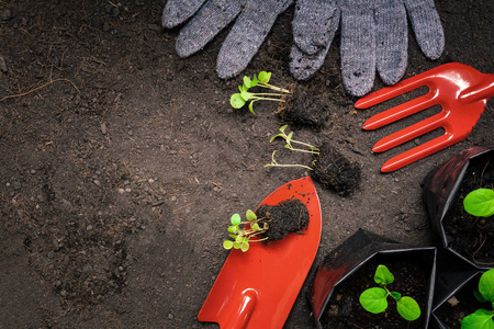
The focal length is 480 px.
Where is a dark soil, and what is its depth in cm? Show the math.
Position in the image: (283, 218)
Edge pixels: (264, 222), (307, 212)
Apparent size = √((307 - 264)² + (222 - 212)²) = 44 px
Real size ≈ 3.6 cm
Distance from the camera = focal length × real size / apparent size = 480 × 3.6 / 44 = 39.3 cm
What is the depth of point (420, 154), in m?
0.408
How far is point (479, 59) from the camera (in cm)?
42.0
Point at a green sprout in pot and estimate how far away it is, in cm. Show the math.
Position in the image: (381, 297)
Edge pixels: (371, 287), (419, 316)
Apparent size = √((419 - 371)² + (316 - 287)²) = 56 px
Real size ≈ 3.9 cm
Distance from the camera = focal length × real size / apparent size = 480 × 3.9 / 56 = 33.4 cm
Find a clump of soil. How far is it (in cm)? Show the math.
Position in the image: (335, 171)
Edge pixels: (316, 155), (356, 189)
Apparent size = √((356 - 316)² + (189 - 155)²) = 52 px
Real size ≈ 4.4 cm
Distance from the camera = focal length × real size / apparent size = 480 × 4.4 / 52 = 40.6 cm
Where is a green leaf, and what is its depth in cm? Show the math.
Position in the image: (374, 299)
Edge pixels: (359, 299), (386, 301)
Apparent size = √((386 - 359)² + (301 - 299)²) = 27 px
Real size ≈ 1.9 cm
Distance from the camera = focal length × real size / apparent size = 480 × 1.9 / 27 = 33.8 cm
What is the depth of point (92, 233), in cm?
40.7
